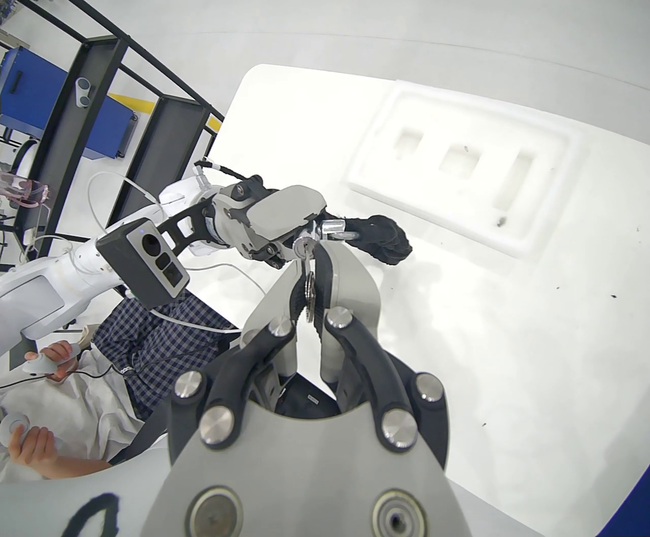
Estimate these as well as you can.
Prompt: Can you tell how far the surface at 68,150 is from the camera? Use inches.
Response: 27.7 inches.

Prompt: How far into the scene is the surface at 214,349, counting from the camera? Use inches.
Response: 27.4 inches from the camera.

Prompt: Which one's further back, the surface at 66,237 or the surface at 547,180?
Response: The surface at 66,237 is the farther one.

